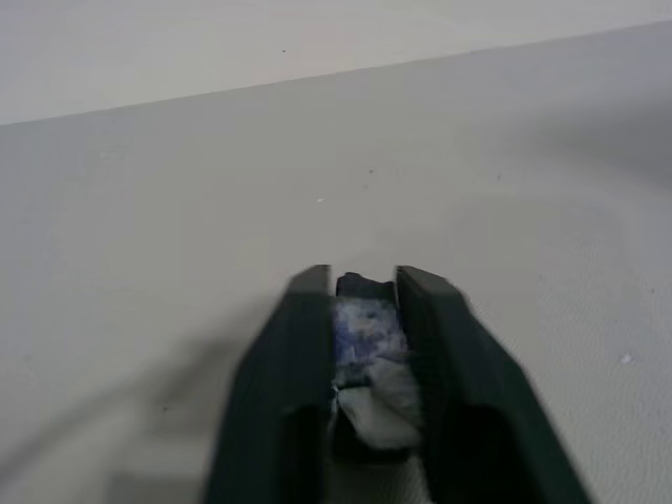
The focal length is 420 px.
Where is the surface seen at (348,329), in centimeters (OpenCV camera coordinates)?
(0.3, 1.5, 8.5)

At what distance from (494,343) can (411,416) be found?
1.9cm

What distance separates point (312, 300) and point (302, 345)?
0.044 ft

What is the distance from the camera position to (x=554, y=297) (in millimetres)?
120

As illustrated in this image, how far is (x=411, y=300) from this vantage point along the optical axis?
0.278 ft

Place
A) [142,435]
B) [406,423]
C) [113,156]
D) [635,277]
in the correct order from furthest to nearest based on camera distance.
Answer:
[113,156], [635,277], [142,435], [406,423]

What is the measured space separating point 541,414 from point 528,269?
0.245 feet

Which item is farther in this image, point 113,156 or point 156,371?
point 113,156

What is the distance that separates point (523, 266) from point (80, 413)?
12.9 centimetres

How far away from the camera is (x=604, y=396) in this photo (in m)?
0.10

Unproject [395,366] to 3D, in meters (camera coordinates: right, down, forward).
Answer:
(0.011, 0.021, 0.078)

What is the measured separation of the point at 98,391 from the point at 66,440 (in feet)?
0.04

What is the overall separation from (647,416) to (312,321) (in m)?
0.08

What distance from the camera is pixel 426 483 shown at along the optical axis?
72 millimetres

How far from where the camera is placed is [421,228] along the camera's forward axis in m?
0.15

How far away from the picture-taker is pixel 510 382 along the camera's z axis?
64mm

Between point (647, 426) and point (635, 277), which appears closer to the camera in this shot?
point (647, 426)

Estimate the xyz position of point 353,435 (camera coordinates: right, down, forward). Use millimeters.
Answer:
(4, 34, 77)

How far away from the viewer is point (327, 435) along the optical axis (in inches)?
2.66

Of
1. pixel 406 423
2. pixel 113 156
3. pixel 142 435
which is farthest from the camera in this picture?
pixel 113 156

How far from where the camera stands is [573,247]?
0.14 meters

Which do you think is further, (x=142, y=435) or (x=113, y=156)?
(x=113, y=156)

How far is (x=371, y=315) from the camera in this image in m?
0.09
